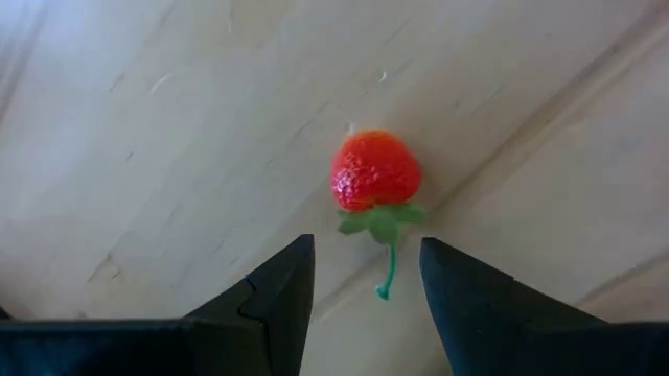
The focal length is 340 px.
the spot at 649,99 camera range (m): 0.091
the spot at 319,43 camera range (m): 0.102
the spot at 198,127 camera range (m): 0.116
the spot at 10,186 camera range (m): 0.137
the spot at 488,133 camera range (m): 0.101
